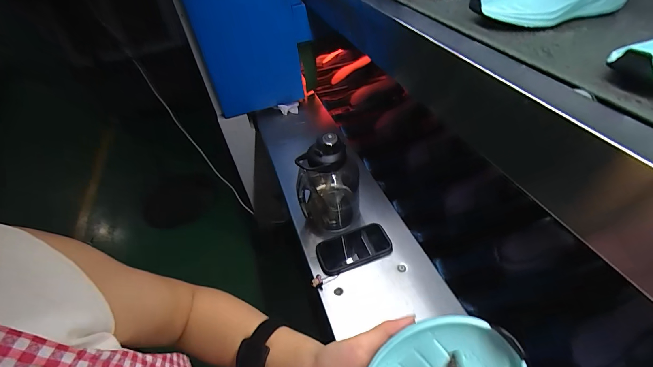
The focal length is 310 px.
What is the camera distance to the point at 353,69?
1.35m

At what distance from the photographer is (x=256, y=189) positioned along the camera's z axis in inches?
57.28

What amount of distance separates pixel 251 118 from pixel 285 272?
0.88 meters

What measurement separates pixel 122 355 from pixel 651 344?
74.3 centimetres

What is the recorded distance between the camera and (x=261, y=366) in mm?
315

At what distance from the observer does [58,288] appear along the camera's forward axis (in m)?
0.19

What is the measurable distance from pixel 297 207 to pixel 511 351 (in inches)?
34.33

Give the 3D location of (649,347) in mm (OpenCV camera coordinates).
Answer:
(524, 266, 504)

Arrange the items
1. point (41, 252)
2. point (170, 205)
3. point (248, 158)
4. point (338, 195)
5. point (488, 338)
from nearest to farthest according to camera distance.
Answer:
point (41, 252)
point (488, 338)
point (338, 195)
point (248, 158)
point (170, 205)

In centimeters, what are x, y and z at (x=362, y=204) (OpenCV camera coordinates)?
(8.5, 5.0, 73.8)

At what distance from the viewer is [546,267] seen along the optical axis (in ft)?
2.00

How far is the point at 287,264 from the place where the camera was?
164.2cm

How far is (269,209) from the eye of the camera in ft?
4.97

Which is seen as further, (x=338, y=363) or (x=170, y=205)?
(x=170, y=205)

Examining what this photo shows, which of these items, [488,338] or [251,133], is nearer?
[488,338]

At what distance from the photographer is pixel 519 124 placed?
2.658ft

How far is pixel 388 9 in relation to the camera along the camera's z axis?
1.754 feet

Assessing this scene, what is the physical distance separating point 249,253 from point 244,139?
0.73m

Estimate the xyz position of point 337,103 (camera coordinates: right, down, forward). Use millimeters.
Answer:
(43, -316, 1235)

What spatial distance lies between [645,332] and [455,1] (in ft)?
2.09

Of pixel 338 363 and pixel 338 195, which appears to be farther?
pixel 338 195

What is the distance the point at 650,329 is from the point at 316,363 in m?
0.60

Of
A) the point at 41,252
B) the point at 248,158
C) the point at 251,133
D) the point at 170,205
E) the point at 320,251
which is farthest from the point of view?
the point at 170,205
